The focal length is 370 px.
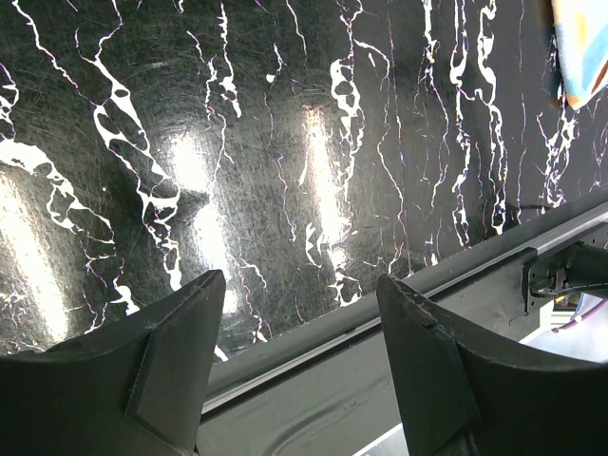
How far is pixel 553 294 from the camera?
0.48 m

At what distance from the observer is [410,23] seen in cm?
30.5

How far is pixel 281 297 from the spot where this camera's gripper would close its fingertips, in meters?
0.15

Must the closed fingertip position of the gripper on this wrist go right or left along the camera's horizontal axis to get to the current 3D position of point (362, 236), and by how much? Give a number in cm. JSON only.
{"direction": "right", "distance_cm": 5.2}

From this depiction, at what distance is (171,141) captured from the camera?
235mm

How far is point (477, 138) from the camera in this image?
14.64 inches

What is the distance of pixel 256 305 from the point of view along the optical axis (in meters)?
0.29

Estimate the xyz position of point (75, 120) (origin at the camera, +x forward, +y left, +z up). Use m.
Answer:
(0.209, 0.131, 0.063)

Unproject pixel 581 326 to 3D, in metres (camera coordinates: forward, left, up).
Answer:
(0.560, -0.423, -0.145)

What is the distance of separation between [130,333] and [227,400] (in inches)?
9.72

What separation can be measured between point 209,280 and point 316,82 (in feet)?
0.66

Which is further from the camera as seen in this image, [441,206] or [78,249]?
[441,206]

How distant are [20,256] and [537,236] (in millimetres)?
535

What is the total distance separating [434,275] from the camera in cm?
38.6

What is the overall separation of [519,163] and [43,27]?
1.440 feet

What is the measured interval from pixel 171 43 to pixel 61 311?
6.98 inches

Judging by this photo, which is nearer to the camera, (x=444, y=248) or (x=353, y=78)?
(x=353, y=78)

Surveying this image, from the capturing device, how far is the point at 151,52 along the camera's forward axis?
0.722ft

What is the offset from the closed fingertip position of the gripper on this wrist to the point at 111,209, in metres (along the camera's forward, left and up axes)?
(0.077, 0.117, 0.033)

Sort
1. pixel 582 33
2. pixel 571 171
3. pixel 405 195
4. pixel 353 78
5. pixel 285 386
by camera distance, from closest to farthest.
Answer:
pixel 353 78 → pixel 285 386 → pixel 405 195 → pixel 582 33 → pixel 571 171

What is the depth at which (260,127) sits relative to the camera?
0.859 feet

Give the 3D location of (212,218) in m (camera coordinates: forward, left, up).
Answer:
(0.258, 0.065, 0.009)

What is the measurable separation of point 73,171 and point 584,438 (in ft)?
0.81

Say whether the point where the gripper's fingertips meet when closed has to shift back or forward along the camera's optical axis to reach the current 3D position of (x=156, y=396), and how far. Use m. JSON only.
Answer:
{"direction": "back", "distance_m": 0.069}

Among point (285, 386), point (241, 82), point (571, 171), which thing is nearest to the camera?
point (241, 82)

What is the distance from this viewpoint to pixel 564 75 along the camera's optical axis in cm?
41.1

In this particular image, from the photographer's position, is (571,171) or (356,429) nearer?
(356,429)
